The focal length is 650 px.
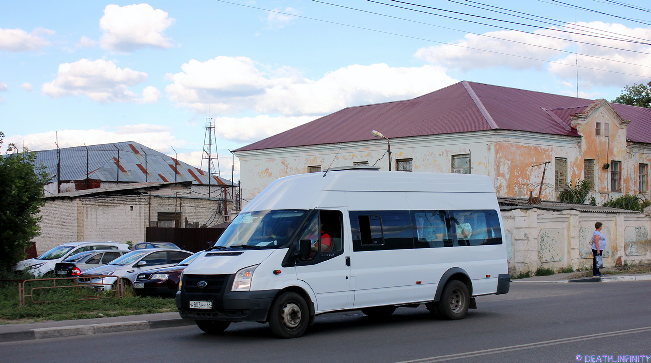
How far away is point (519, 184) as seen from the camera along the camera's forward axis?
32.4 meters

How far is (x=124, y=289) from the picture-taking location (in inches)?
647

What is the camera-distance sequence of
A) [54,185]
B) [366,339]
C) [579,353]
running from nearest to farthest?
[579,353], [366,339], [54,185]

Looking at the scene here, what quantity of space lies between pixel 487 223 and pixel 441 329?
3041 mm

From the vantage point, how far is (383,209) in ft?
37.8

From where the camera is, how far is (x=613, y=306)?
44.7 ft

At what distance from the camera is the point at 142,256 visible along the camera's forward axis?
18516 mm

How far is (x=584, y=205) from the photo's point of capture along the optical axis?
3050 cm

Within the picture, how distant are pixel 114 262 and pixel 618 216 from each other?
20350mm

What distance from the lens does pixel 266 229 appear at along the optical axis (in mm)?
10516

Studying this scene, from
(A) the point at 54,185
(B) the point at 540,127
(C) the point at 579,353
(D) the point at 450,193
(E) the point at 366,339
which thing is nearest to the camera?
(C) the point at 579,353

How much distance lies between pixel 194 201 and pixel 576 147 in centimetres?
2127

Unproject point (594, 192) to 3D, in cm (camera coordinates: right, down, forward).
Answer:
(1483, 61, 3600)

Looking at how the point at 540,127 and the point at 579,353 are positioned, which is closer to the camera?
the point at 579,353

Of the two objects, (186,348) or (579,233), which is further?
(579,233)

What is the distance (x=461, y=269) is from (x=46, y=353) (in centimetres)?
727

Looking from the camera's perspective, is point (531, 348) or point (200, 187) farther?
point (200, 187)

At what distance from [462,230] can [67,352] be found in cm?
732

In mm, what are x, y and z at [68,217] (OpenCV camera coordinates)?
(-14400, 1991, 36594)

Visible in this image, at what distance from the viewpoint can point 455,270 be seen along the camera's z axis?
1222 centimetres

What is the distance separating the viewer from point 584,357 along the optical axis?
324 inches

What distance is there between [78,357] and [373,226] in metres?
5.10

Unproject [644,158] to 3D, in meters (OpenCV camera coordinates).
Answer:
(19.28, -1.36, 39.47)
